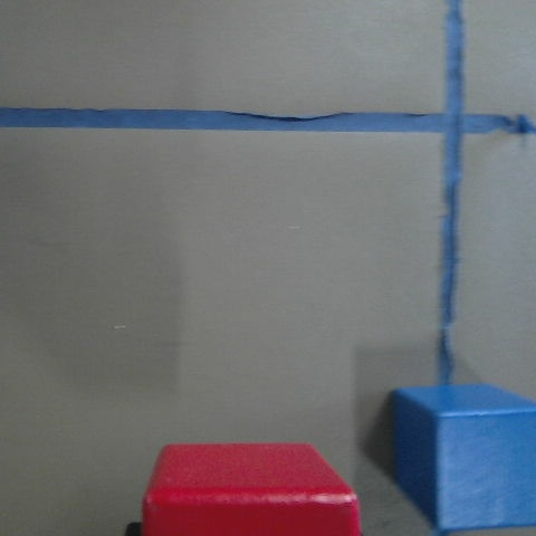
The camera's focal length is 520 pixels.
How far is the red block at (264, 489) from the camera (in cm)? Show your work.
True span ~ 5.2 cm
Edges: (146, 489), (353, 489)
Span in the image = 353 - 146 = 207 px
Depth = focal length * true span / span in the image = 520 * 5.2 / 207 = 13.1 cm
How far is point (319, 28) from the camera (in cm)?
26.4
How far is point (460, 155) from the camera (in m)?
0.265
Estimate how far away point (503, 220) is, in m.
0.265
